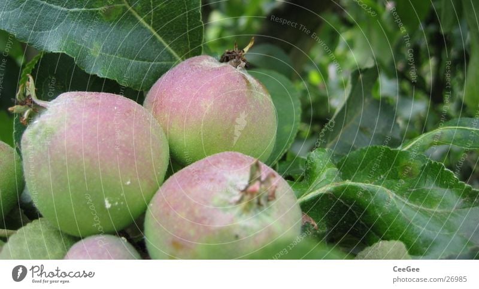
true width of the unripe green apple at (93, 161) (centimetres) ... 4
